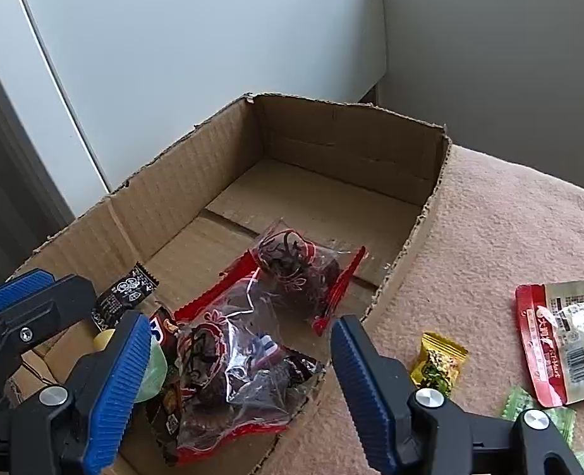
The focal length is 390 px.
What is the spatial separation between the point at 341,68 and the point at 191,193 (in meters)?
0.41

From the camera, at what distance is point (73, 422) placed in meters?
0.07

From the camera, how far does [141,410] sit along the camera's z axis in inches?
6.97

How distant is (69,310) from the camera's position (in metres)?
0.14

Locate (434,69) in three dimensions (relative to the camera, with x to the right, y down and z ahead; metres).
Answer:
(0.284, -0.315, 0.668)

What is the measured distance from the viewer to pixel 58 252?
0.657 feet

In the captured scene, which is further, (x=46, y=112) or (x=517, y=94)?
(x=517, y=94)

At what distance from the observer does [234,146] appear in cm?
29.8

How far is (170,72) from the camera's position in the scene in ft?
1.01

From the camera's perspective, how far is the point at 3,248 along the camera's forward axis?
1.102ft

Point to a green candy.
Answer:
(562, 422)

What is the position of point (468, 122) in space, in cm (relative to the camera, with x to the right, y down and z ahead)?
(36.0, -22.2, 70.1)

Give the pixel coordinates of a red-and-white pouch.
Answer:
(582, 339)

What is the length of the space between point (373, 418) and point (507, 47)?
0.70 metres

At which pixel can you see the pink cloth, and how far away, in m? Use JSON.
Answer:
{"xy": [519, 226], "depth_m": 0.243}

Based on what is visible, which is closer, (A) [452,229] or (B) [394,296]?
(B) [394,296]

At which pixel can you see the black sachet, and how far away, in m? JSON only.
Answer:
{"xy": [125, 293], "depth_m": 0.222}

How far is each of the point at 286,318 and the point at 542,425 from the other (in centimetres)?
16.2

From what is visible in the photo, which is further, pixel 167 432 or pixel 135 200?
pixel 135 200

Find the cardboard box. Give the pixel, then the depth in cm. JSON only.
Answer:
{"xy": [349, 125], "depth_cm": 26.6}

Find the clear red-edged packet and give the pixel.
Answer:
(228, 360)

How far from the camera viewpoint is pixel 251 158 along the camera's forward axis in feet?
1.04

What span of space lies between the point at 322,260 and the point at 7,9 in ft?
0.81
